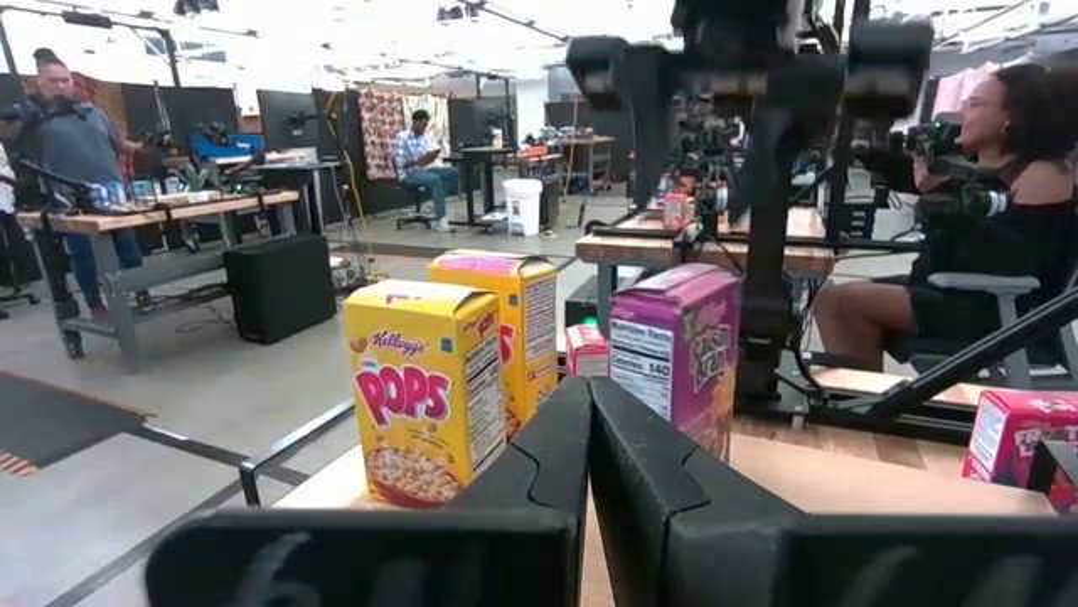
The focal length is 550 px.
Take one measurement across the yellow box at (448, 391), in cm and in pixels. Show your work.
Real span ≈ 8.1 cm
Opposite edges: (356, 396), (500, 389)
Span in the image = √((500 − 356)² + (396 − 389)²) = 144 px
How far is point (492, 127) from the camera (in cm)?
543.5
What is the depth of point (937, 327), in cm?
140.6
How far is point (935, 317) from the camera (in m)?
1.40
